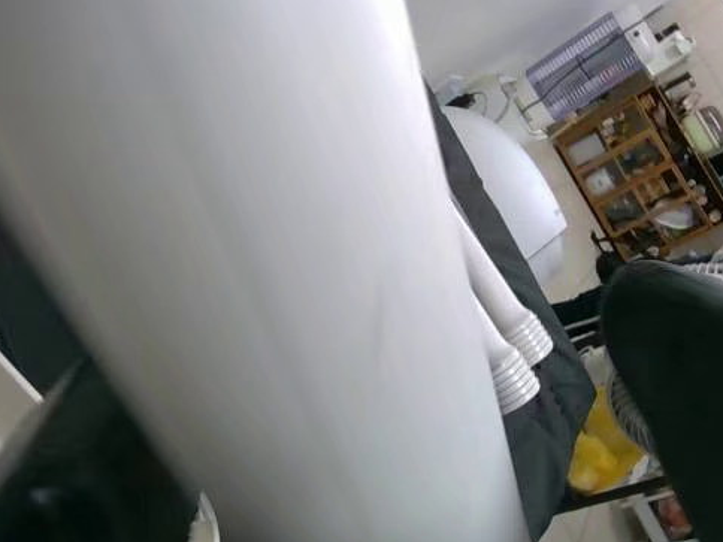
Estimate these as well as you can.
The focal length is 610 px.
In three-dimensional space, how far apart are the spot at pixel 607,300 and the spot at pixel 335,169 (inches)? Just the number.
2.0
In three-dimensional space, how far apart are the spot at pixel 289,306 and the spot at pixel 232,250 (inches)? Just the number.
0.3
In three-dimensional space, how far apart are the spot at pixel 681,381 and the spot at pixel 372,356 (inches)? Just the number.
1.6
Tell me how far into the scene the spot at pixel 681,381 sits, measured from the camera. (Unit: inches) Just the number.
2.9
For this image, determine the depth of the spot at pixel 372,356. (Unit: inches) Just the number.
2.5
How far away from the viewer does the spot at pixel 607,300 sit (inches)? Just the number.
3.6
